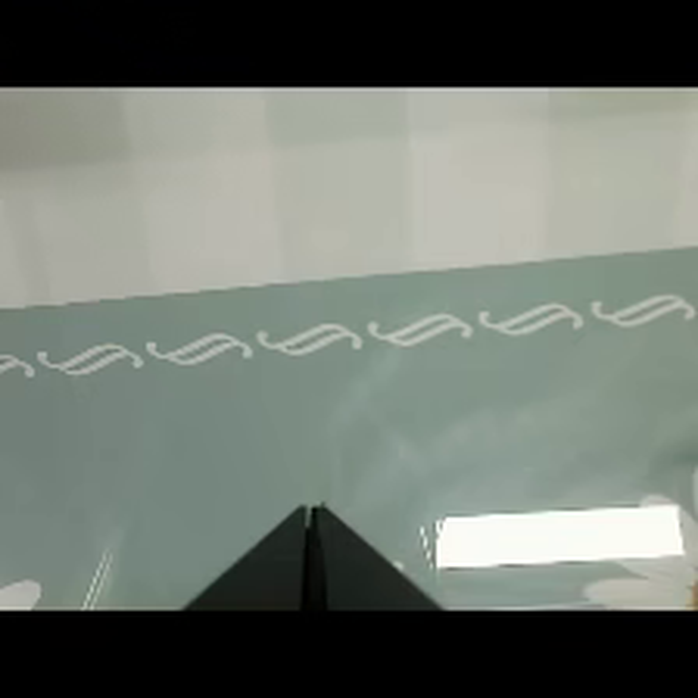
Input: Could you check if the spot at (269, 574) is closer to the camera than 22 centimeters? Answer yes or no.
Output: yes
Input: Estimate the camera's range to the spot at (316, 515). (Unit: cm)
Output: The depth is 18.9 centimeters.
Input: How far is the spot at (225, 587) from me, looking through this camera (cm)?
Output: Looks like 14.1 centimeters.
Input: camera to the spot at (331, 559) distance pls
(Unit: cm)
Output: The depth is 15.7 centimeters.
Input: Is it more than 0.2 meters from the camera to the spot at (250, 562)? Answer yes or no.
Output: no
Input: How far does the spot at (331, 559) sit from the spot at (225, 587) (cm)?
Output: 2.7 centimeters
